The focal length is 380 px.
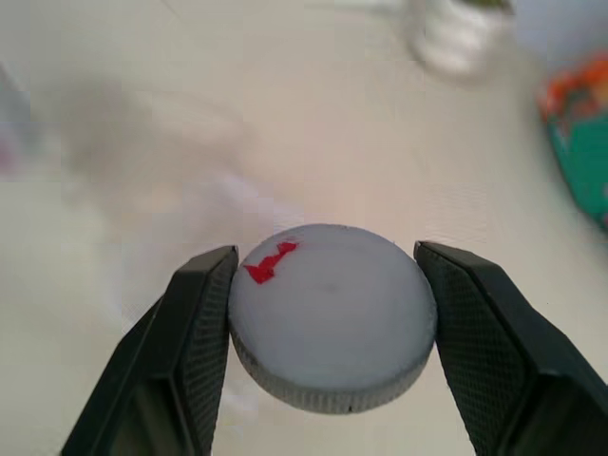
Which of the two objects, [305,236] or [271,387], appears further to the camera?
[305,236]

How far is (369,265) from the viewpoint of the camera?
0.301 ft

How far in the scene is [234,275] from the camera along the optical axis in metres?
0.093

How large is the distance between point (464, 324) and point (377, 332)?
0.056 feet

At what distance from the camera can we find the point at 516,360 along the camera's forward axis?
5.9 cm

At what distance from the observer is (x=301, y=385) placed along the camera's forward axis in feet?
0.229

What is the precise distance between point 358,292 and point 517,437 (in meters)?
0.039

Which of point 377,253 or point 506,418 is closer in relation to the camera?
point 506,418

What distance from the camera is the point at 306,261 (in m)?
0.093

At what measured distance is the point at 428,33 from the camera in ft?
1.459

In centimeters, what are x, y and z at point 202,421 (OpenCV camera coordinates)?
(-1.6, 3.5, 6.6)

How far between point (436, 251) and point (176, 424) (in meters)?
0.066

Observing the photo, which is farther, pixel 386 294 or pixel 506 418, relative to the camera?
pixel 386 294

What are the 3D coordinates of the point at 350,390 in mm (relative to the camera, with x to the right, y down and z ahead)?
(10, 30, 69)

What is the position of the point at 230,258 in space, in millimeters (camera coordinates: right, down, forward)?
(-16, 8, 93)

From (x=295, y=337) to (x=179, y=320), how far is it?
0.024 meters

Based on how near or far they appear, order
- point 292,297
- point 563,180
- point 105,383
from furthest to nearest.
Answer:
point 563,180, point 292,297, point 105,383

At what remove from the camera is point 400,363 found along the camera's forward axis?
73 mm

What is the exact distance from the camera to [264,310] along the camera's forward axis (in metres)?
0.082

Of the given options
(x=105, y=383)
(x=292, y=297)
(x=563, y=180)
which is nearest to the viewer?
(x=105, y=383)

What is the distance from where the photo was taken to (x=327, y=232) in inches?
4.00

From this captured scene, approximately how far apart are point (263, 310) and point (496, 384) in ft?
0.151
